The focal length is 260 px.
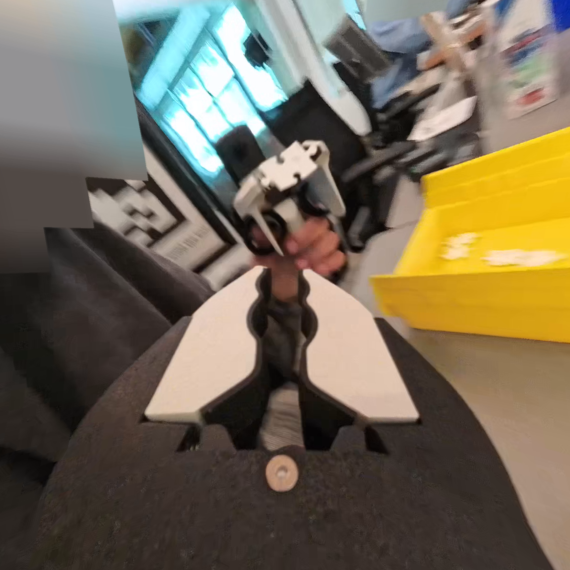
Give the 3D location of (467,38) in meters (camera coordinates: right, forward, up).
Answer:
(0.792, 1.165, 1.061)

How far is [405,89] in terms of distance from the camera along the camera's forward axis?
5.372 feet

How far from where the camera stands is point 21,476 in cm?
17.3

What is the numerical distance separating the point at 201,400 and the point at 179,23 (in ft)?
17.610

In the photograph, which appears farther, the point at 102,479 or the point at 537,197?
the point at 537,197

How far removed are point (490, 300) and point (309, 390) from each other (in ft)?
0.755

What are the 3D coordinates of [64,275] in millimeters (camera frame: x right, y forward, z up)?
(-219, 260, 8)

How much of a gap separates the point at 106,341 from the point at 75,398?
0.176 ft

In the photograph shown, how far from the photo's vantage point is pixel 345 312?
0.316 ft

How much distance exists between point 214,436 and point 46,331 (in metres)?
0.264

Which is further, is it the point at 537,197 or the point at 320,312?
the point at 537,197

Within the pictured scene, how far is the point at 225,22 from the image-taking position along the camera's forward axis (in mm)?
3966

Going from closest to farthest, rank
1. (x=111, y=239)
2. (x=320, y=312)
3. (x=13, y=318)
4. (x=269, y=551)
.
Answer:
(x=269, y=551) < (x=320, y=312) < (x=13, y=318) < (x=111, y=239)

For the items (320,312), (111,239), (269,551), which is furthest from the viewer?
(111,239)

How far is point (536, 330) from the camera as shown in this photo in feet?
0.741

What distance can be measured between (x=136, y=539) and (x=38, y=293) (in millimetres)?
283

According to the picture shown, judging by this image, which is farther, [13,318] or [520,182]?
[520,182]

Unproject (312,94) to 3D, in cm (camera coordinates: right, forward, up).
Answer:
(11.9, 113.5, 80.3)

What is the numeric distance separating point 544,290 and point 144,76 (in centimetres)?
556.7

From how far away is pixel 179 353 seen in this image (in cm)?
7.8

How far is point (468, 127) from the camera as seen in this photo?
0.717 m

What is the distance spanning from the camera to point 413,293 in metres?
0.264

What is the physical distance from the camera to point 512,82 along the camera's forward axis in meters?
0.566
